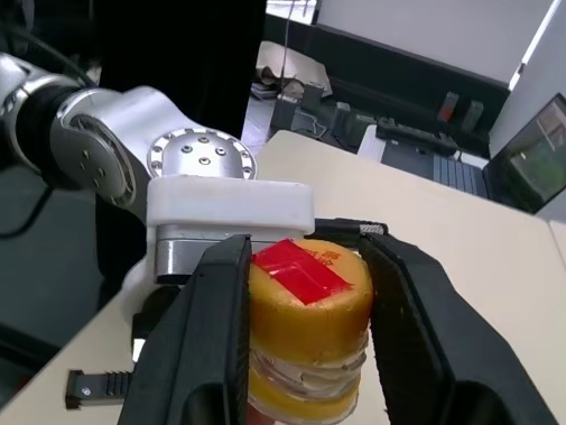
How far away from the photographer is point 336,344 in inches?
3.37

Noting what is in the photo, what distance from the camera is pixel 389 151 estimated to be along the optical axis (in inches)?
37.80

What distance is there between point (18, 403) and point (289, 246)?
22.8 cm

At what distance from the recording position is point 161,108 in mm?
229

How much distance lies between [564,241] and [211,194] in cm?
56.8

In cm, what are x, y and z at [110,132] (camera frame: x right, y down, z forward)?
(-8.4, -3.9, 20.9)

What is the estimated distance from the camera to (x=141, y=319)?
0.174 meters

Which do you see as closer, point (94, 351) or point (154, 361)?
point (154, 361)

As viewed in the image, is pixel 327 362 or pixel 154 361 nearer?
pixel 154 361

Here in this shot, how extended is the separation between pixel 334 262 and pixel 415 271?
0.018 meters

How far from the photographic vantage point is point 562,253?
52.9cm

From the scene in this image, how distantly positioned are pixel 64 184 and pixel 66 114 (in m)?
0.054

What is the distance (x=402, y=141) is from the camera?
39.48 inches

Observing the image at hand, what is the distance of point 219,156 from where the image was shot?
21.5 cm

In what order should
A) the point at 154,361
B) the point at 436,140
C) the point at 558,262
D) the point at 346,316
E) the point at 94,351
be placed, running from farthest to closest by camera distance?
the point at 436,140 > the point at 558,262 > the point at 94,351 > the point at 346,316 > the point at 154,361

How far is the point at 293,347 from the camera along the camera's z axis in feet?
0.284

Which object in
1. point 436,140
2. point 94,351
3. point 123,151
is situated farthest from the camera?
point 436,140

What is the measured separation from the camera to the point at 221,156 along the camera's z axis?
0.706ft

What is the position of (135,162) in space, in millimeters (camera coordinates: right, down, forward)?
(-70, -24, 206)

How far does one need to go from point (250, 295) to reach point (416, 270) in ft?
0.104

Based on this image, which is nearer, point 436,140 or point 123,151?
point 123,151

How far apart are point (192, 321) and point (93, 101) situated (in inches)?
7.85

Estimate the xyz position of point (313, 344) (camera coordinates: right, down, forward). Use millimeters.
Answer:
(6, 25, 86)
